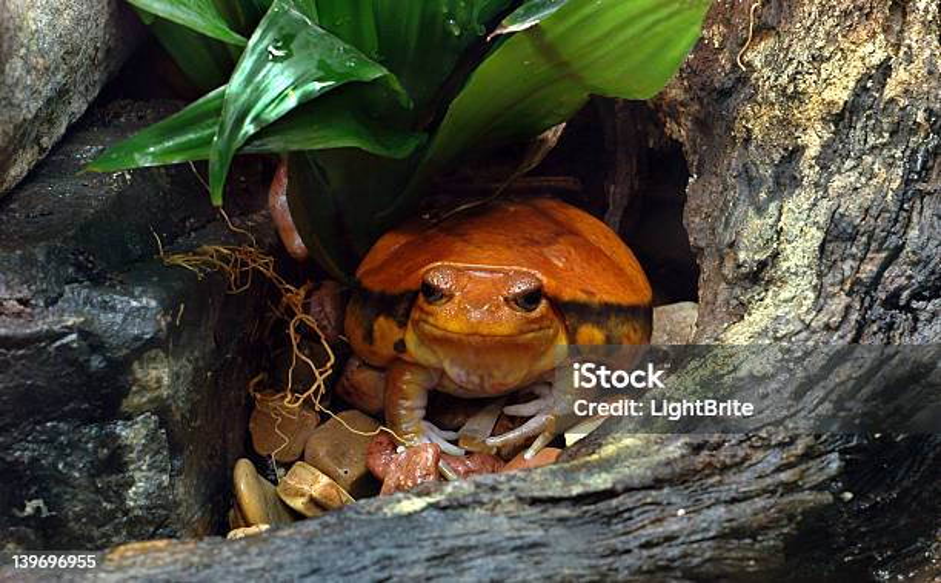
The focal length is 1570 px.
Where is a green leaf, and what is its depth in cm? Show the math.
Position in the image: (269, 140)
Edge pixels: (85, 168), (420, 134)
Span in the image = √((420 − 85)² + (168 − 134)²) = 337 px
Actual span ≈ 8.4 cm
Depth = focal length × actual span / span in the image = 1570 × 8.4 / 337 = 39.1 cm
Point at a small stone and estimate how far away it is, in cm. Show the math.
Position in the image: (345, 451)
Edge pixels: (337, 416), (355, 497)
Span in the image = √((355 − 337)² + (497 − 416)²) = 83 px
Actual span ≈ 2.3 cm
Depth = focal length × actual span / span in the image = 1570 × 2.3 / 83 = 43.5 cm
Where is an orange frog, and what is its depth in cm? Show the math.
Position in the image: (492, 309)
Edge pixels: (357, 353), (637, 263)
Span in the image = √((637 − 357)² + (353 − 263)²) = 294 px
Actual span ≈ 8.0 cm
Depth = focal length × actual span / span in the image = 1570 × 8.0 / 294 = 42.7 cm
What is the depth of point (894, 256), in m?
0.384
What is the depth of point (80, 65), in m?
0.436
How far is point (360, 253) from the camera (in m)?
0.461
